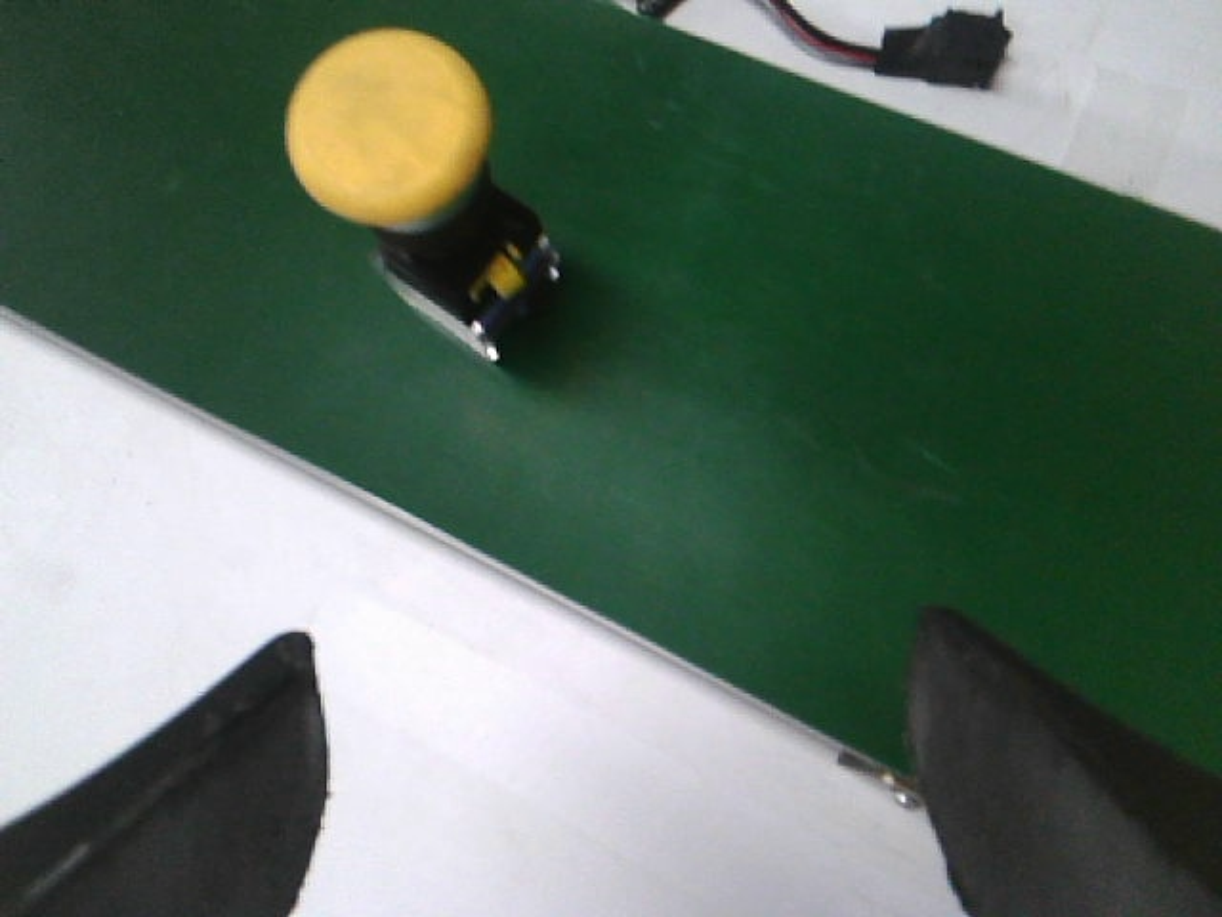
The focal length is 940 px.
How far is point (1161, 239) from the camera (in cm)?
23.0
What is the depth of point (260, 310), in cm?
24.9
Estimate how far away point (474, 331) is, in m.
0.22
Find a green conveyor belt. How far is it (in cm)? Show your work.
Position in the image: (863, 367)
Opposite edges: (541, 580), (736, 55)
Apparent size = sqrt((736 - 541)^2 + (580 - 55)^2) = 560 px
Physical size ≈ 14.8 cm
Depth = focal length * physical size / apparent size = 940 * 14.8 / 560 = 24.8 cm
